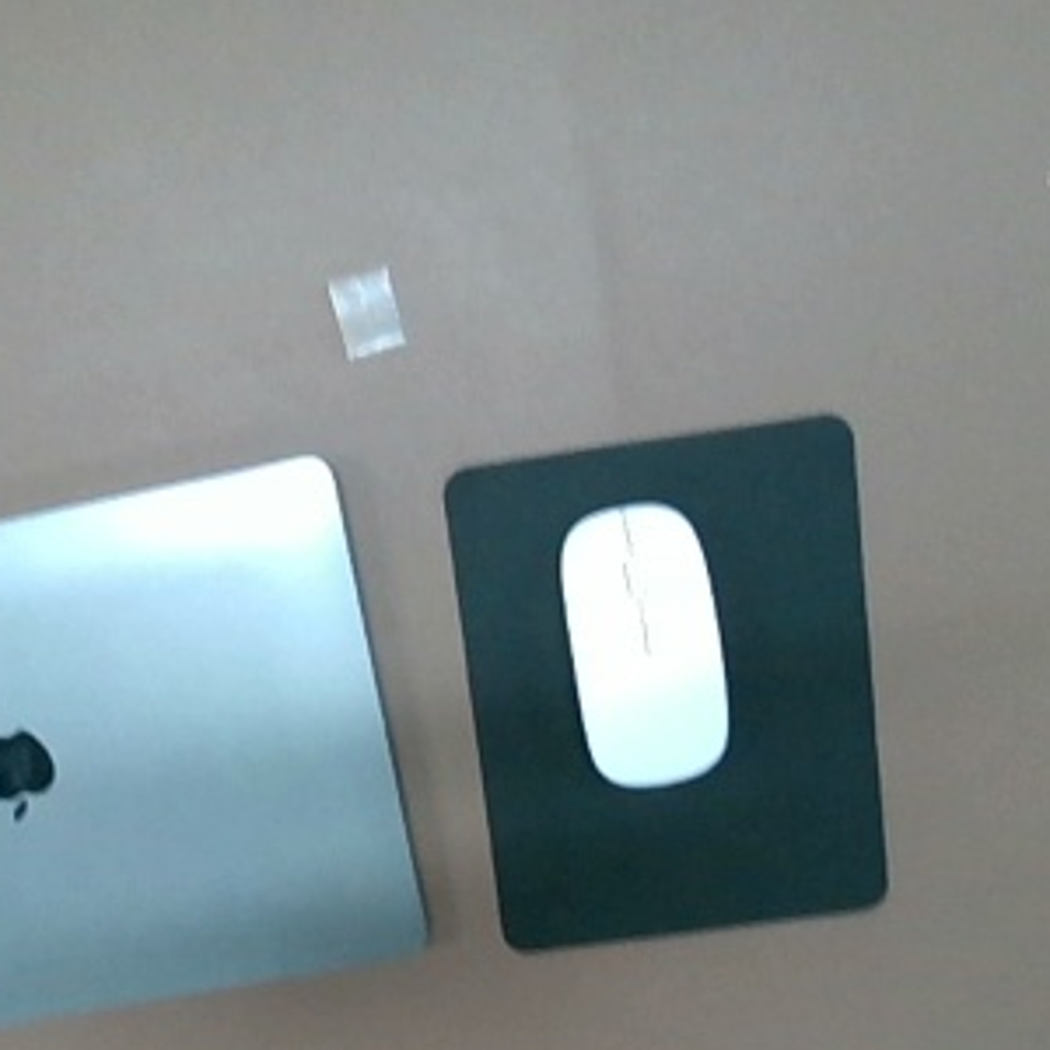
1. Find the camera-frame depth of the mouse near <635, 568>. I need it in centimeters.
Approximately 54.7 cm.
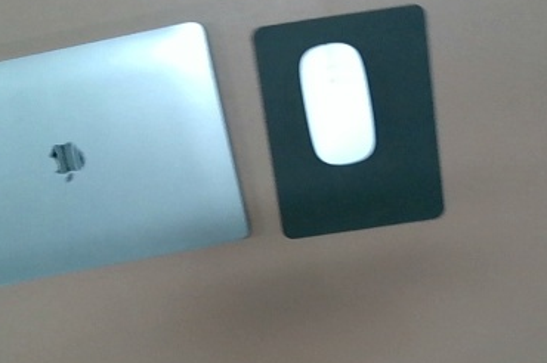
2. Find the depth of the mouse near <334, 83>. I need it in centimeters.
Approximately 54.3 cm.
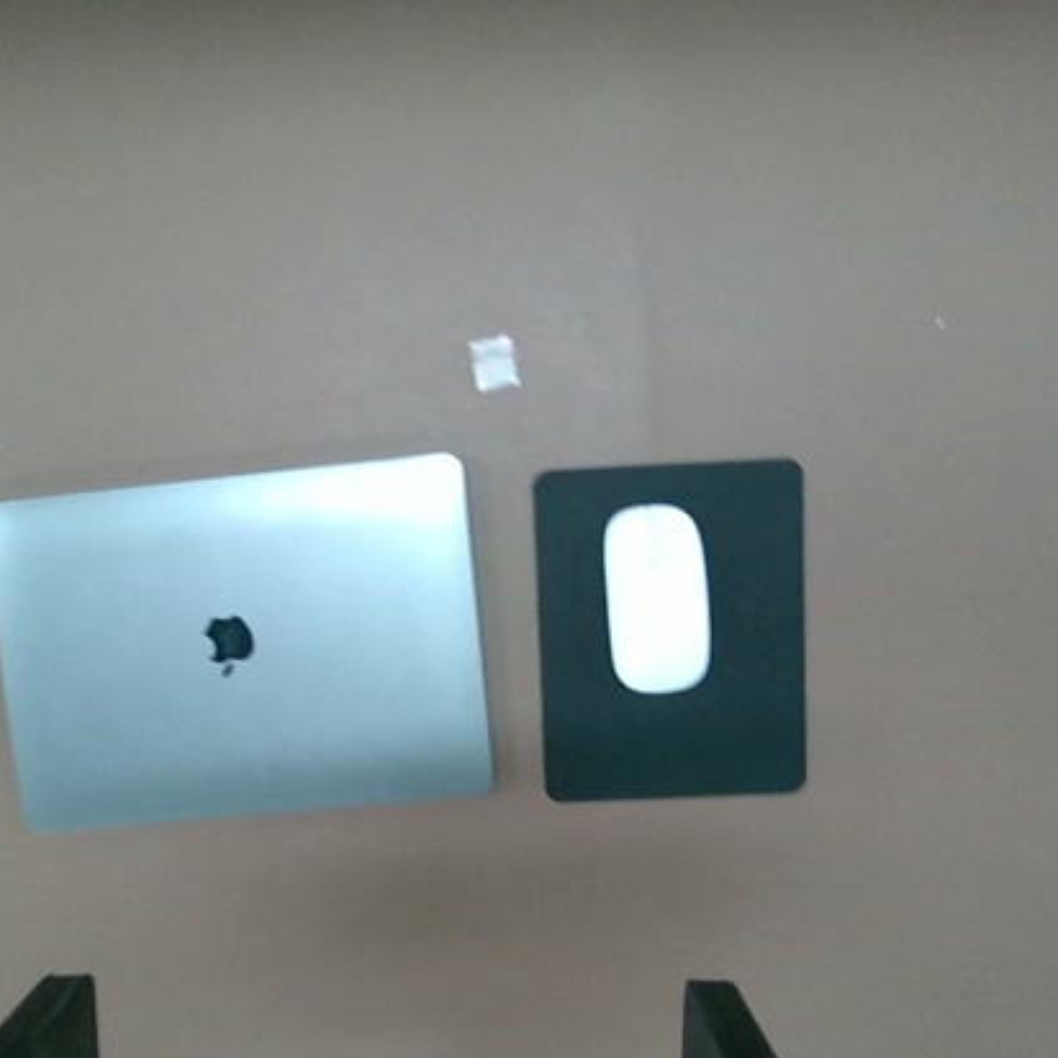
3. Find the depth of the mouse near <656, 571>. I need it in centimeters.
Approximately 60.8 cm.
